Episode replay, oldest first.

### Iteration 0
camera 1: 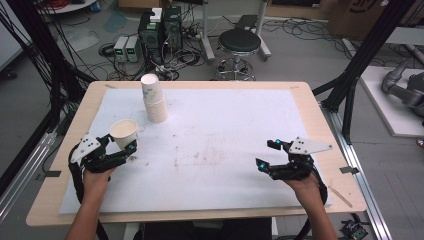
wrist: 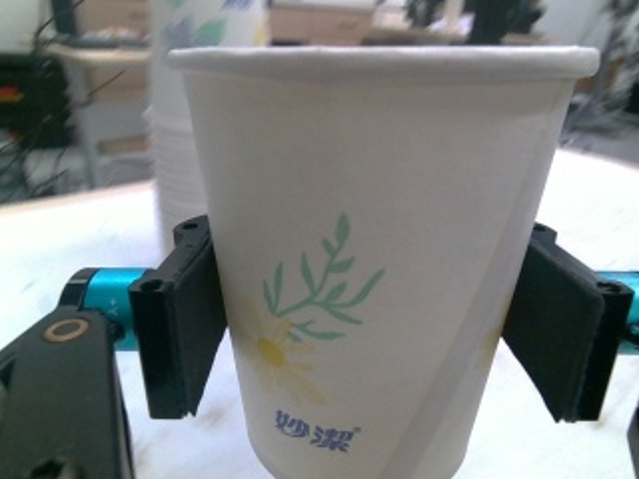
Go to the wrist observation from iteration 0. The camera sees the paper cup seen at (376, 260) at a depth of 6.4 cm.
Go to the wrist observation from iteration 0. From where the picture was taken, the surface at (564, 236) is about 37.2 cm away.

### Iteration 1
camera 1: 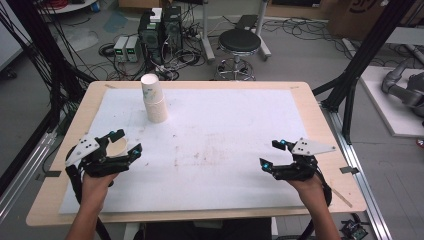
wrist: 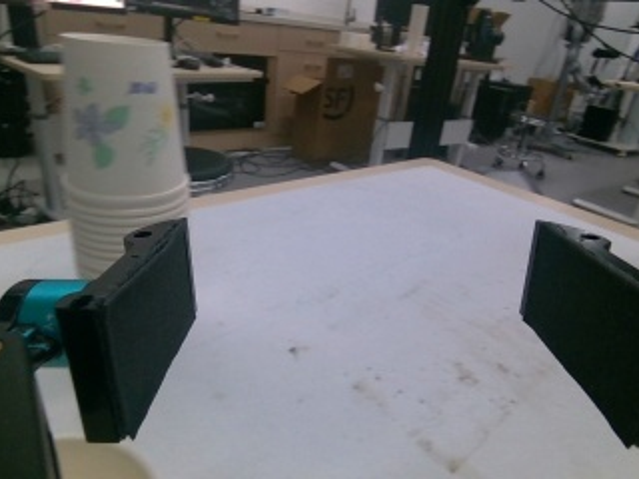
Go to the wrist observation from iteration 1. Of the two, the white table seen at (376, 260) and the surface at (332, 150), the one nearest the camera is the white table seen at (376, 260).
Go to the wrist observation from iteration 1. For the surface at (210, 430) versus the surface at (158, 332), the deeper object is the surface at (210, 430).
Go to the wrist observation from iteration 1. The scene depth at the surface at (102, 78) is 21.4 cm.
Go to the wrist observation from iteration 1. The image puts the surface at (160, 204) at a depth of 25.1 cm.
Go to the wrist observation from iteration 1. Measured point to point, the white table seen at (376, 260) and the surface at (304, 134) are 251.2 cm apart.
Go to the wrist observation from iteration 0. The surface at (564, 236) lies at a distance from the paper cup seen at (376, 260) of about 36.8 cm.
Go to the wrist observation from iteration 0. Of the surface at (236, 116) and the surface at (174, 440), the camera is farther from the surface at (174, 440).
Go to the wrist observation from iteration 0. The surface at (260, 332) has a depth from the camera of 7.8 cm.
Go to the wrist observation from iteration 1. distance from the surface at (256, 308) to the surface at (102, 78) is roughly 18.7 cm
